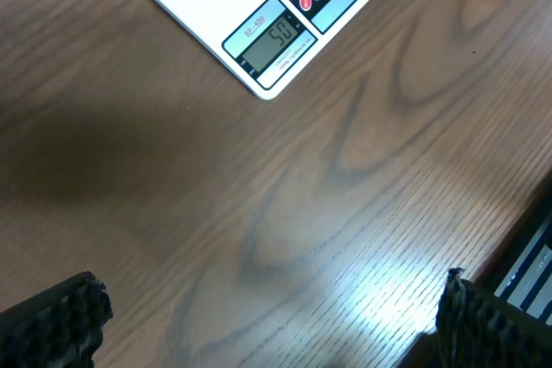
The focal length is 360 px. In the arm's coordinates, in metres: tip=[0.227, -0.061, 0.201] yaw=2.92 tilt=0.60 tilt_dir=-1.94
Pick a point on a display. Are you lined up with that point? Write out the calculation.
Display: pixel (275, 39)
Spot straight below the gripper: (249, 244)
Gap right in the image ~ 0.017 m
Gap up in the image ~ 0.174 m
Image right, in the arm's axes = (cos(yaw), sin(yaw)) = (cos(2.92), sin(2.92)) = (-0.976, 0.220)
Image up, in the arm's axes = (-sin(yaw), cos(yaw)) = (-0.220, -0.976)
Move = gap right * image right + gap up * image up = 0.017 * (-0.976, 0.220) + 0.174 * (-0.220, -0.976) = (-0.055, -0.166) m
Goal = tip + move = (0.227, -0.061) + (-0.055, -0.166) = (0.172, -0.227) m
Distance to move = sqrt((-0.055)**2 + (-0.166)**2) = 0.175 m
Lined up (within 0.02 m)? 0.175 >= 0.02, so no
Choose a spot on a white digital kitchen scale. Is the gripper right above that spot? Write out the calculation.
White digital kitchen scale: pixel (265, 18)
Spot straight below the gripper: (249, 244)
Gap right in the image ~ 0.008 m
Gap up in the image ~ 0.192 m
Image right, in the arm's axes = (cos(yaw), sin(yaw)) = (cos(2.92), sin(2.92)) = (-0.976, 0.220)
Image up, in the arm's axes = (-sin(yaw), cos(yaw)) = (-0.220, -0.976)
Move = gap right * image right + gap up * image up = 0.008 * (-0.976, 0.220) + 0.192 * (-0.220, -0.976) = (-0.050, -0.186) m
Goal = tip + move = (0.227, -0.061) + (-0.050, -0.186) = (0.177, -0.247) m
Distance to move = sqrt((-0.050)**2 + (-0.186)**2) = 0.193 m
Lined up (within 0.02 m)? 0.193 >= 0.02, so no
